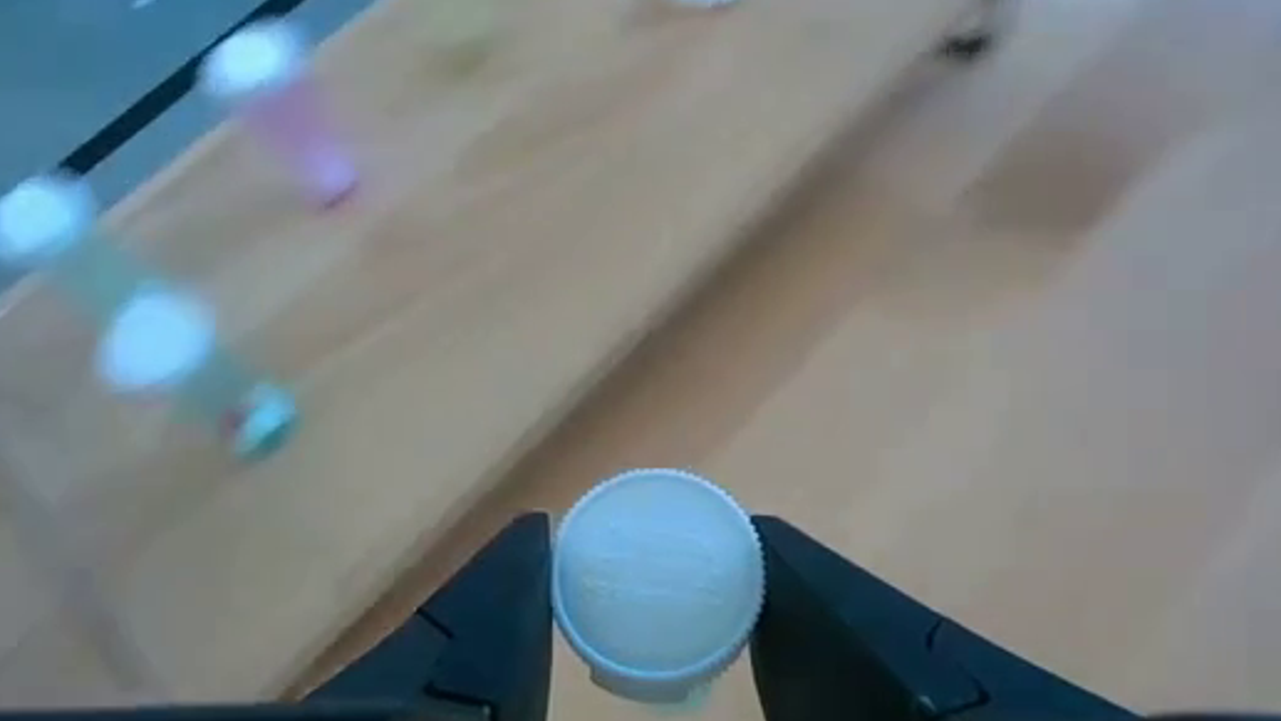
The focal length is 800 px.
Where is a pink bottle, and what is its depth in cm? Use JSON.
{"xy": [256, 80], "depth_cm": 24.9}
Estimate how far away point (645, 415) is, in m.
0.303
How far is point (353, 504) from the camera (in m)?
0.255
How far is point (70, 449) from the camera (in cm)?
27.5
